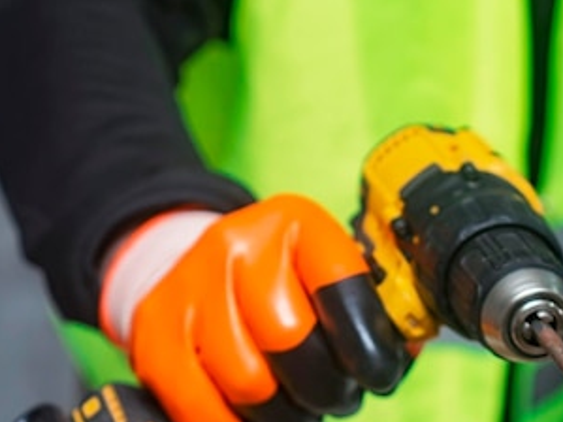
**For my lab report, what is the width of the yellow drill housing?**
6.8 cm

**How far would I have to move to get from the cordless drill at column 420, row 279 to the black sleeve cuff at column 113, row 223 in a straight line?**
14.5 cm

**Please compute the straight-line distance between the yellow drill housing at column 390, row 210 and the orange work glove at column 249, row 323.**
6.5 cm

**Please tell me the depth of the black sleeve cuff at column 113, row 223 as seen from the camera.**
80.0 cm

